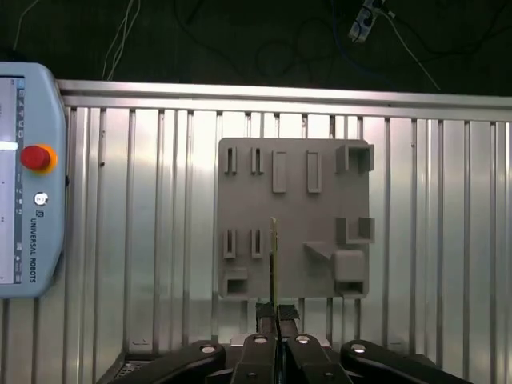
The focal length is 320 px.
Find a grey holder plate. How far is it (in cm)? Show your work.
Pixel: (320, 207)
Edges: (214, 218), (374, 218)
Size in pixels = 374 - 214 = 160 px
Real size ~ 20.7 cm
Distance from the camera = focal length * real size / size in pixels = 320 * 20.7 / 160 = 41.4 cm
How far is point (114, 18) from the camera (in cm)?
126.9
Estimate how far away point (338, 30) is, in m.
1.305
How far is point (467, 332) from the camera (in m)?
0.446
